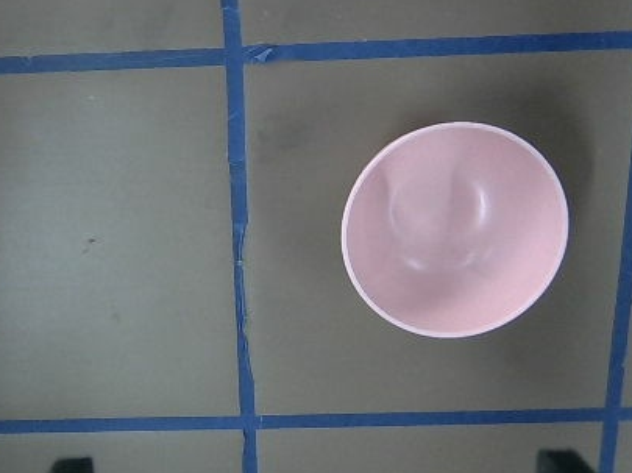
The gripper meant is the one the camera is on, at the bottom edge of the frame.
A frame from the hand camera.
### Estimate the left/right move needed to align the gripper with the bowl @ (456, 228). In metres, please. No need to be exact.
Right 0.11 m

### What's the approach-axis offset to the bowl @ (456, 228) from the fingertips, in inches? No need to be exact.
11 in

